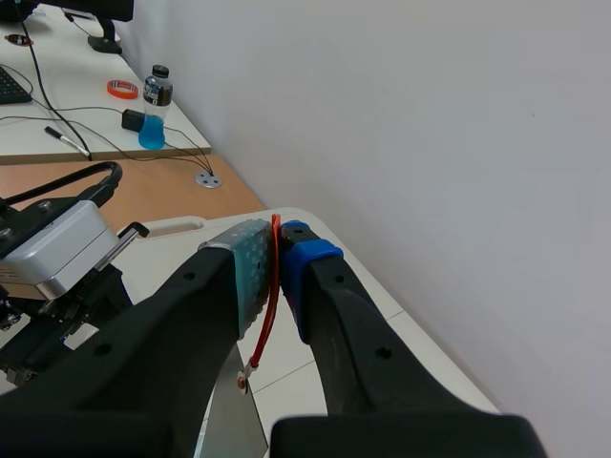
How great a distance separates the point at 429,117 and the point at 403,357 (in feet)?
2.102

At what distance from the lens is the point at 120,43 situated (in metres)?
1.495

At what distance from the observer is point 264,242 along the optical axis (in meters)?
0.120

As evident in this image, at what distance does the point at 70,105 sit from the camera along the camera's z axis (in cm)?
103.7

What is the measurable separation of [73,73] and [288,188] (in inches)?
32.68

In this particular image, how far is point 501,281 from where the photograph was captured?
0.607 metres

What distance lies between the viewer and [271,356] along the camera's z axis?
45.6cm

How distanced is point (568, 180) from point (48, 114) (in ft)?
3.824

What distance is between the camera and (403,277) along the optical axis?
0.748 meters

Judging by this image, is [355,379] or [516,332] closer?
[355,379]

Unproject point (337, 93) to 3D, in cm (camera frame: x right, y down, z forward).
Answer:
(5.5, -27.8, 77.4)

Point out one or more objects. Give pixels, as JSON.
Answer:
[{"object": "orange ring", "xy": [121, 88]}]

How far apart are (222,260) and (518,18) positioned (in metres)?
0.605

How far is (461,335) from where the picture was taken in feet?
2.230

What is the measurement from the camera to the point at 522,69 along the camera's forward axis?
0.526 meters

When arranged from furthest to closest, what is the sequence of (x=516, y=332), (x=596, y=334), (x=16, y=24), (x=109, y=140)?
(x=16, y=24) > (x=109, y=140) > (x=516, y=332) > (x=596, y=334)

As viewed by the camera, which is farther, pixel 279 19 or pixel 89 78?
pixel 89 78

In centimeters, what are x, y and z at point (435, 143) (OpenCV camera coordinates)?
(21.5, -14.3, 64.2)
